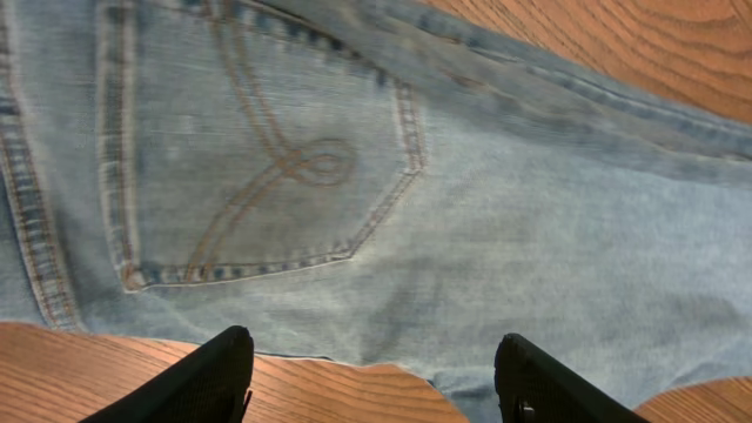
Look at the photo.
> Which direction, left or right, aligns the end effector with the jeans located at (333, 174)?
Going by the photo, left.
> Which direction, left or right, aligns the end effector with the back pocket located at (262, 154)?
Going by the photo, left.
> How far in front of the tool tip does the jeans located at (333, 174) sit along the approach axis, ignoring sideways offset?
13.3 cm ahead.
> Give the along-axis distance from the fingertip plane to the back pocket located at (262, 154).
12.9 cm more.
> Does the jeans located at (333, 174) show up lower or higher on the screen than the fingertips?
In the photo, the jeans located at (333, 174) appears higher than the fingertips.
